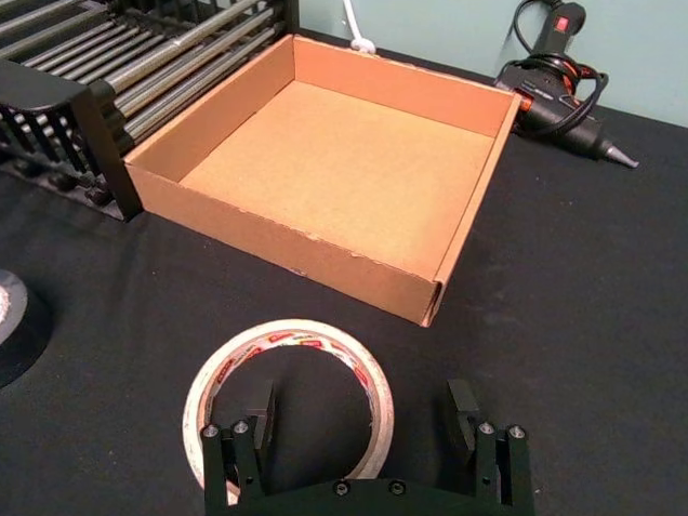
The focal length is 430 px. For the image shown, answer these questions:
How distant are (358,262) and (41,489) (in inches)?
6.60

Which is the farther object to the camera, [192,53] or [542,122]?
[542,122]

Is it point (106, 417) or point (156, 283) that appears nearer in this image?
point (106, 417)

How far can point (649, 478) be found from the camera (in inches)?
7.20

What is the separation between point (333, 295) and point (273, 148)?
5.59 inches

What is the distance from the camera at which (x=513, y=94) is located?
31.8 cm

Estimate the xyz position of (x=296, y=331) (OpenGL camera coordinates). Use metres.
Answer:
(-0.024, -0.038, -0.219)

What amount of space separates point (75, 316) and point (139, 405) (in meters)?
0.07

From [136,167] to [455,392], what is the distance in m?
0.22

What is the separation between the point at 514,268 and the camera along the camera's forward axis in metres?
0.26

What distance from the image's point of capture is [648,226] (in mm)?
285

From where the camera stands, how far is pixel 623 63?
369 millimetres

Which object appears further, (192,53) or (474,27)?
(474,27)

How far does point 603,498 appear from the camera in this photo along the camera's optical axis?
0.582 ft

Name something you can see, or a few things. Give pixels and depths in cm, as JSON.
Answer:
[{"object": "tray", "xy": [267, 232], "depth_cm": 23.2}]

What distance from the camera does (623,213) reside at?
29.3 cm

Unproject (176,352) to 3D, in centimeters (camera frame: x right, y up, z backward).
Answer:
(-8.5, -4.8, -21.5)

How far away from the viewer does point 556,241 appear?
0.895ft
